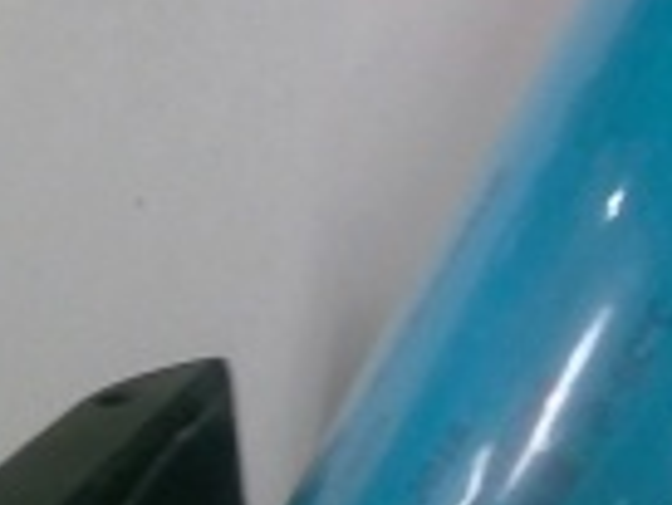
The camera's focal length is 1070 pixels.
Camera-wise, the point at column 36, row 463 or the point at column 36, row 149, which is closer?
It's the point at column 36, row 463.
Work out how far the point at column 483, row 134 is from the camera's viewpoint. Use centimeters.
About 11.7cm.
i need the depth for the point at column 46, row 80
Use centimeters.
Depth: 13.5cm.
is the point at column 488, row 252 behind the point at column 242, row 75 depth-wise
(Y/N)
N.
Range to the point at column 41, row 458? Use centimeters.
Approximately 7.7cm.
